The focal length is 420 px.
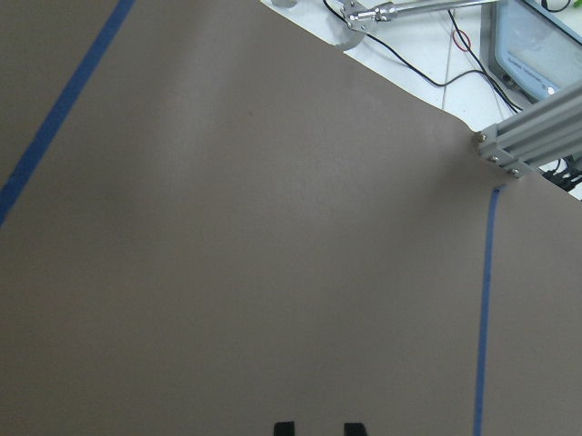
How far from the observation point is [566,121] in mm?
390

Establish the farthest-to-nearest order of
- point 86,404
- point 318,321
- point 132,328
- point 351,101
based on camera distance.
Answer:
point 351,101 → point 318,321 → point 132,328 → point 86,404

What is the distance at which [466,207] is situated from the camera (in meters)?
0.43

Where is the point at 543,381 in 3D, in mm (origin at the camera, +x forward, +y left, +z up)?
(414, -247, -158)

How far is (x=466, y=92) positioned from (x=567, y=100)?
0.30 meters

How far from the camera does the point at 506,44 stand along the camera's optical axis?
0.70 metres

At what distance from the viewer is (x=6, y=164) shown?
0.841ft

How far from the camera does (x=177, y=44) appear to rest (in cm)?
33.3

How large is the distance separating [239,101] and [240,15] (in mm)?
86

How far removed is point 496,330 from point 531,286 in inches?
3.08

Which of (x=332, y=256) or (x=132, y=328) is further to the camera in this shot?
(x=332, y=256)

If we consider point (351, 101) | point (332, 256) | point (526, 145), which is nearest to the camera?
point (332, 256)

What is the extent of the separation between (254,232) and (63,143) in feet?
0.46

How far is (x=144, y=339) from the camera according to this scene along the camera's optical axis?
0.865 feet

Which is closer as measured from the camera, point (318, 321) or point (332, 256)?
point (318, 321)

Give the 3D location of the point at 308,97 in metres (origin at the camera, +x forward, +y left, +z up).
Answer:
(0.379, -0.015, 0.110)

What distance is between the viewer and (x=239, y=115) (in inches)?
13.42

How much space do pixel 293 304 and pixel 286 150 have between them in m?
0.13

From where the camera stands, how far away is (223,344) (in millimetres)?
285

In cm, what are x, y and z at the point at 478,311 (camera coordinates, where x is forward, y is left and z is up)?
(40.0, -17.7, -8.6)

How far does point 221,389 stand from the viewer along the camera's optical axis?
0.906ft

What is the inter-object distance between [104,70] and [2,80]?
2.48 inches

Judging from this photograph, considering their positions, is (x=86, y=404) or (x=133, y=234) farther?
(x=133, y=234)
